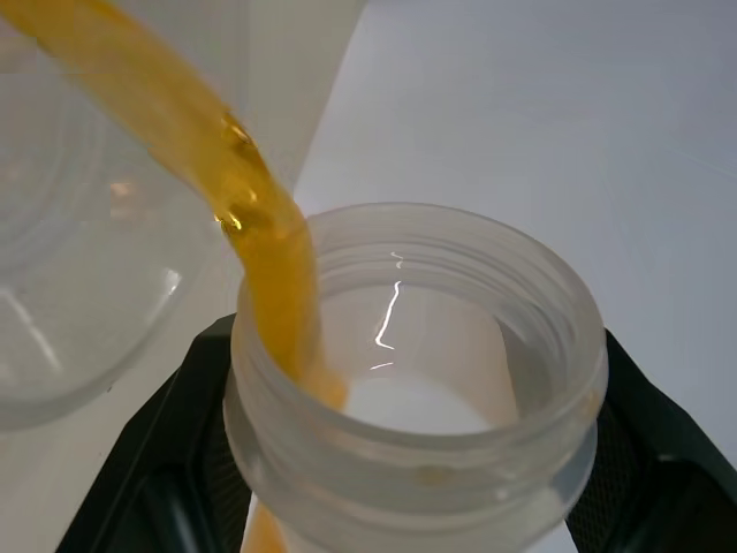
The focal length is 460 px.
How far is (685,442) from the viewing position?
0.063m

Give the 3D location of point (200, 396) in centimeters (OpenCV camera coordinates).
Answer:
(-2.4, 1.8, 6.6)

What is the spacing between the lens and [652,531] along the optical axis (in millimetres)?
65

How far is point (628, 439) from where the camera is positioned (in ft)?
0.211

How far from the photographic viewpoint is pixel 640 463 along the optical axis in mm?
63

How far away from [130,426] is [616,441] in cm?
7.1

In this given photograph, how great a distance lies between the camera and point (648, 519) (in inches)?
2.53

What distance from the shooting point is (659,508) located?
6.4 cm

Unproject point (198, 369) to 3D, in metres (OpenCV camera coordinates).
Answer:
(-0.025, 0.015, 0.070)

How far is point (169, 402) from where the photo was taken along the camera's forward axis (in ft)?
0.218

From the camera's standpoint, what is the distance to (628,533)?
0.215 feet

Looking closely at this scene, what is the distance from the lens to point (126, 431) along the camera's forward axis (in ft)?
0.210

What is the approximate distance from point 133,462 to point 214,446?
0.035 feet

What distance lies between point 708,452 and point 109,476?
0.082 m

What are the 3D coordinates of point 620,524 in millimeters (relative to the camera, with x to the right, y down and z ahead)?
(38, 37, 66)
